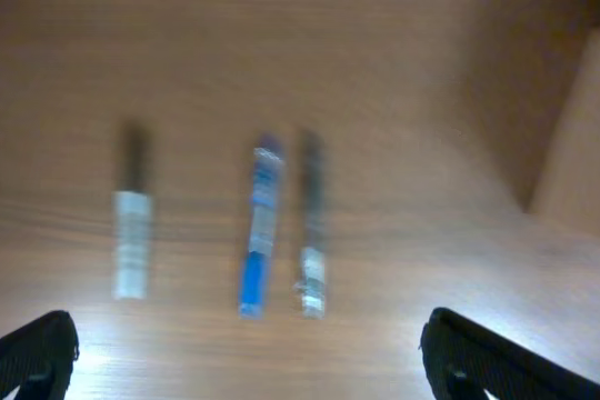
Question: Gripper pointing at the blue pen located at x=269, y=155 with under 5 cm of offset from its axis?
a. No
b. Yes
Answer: b

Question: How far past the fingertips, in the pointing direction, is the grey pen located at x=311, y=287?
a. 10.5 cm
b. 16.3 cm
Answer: b

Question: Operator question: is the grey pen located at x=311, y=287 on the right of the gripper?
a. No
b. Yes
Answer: b

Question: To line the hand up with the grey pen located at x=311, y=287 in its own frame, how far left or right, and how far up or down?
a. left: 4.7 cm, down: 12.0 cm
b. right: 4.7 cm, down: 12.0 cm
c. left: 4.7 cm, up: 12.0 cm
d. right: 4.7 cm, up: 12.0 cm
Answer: b

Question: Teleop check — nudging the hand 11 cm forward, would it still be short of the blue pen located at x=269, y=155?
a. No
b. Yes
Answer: b

